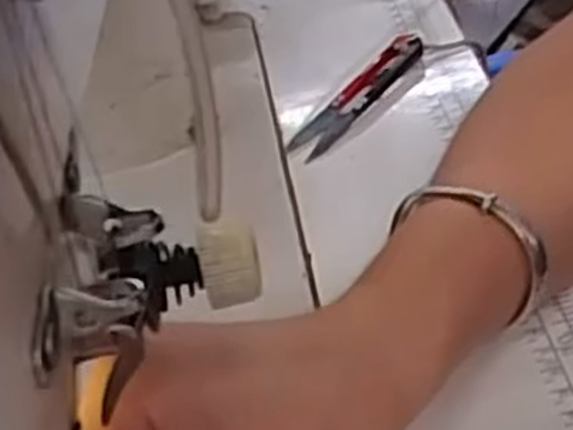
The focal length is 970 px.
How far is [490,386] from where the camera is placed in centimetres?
33.6

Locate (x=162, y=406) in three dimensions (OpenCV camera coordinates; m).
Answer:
(-0.031, 0.049, 0.252)

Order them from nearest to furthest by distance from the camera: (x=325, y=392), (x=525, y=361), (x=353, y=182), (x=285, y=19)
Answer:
1. (x=325, y=392)
2. (x=525, y=361)
3. (x=353, y=182)
4. (x=285, y=19)

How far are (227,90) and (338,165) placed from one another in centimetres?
9.7

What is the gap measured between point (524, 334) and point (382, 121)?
0.507ft

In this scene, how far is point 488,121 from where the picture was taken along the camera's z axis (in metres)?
0.36

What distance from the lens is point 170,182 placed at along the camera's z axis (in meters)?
0.49

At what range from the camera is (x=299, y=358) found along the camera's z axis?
0.875 ft

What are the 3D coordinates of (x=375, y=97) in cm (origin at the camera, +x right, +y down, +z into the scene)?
(4.4, -5.9, 48.2)

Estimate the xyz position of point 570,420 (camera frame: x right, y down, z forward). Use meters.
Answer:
(0.096, 0.070, 0.320)

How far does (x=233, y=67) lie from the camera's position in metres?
0.54

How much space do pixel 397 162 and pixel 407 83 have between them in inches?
2.19

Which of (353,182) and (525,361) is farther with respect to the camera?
(353,182)

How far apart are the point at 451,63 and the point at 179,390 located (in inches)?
11.48

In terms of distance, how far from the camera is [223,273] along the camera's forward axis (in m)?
0.22

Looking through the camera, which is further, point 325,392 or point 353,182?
point 353,182

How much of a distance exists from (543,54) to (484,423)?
6.03 inches

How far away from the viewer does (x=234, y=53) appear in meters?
0.55

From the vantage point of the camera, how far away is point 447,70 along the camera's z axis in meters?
0.49

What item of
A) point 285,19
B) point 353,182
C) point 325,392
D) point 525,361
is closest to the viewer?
point 325,392

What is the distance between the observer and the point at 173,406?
25.3 centimetres

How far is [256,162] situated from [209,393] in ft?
0.73
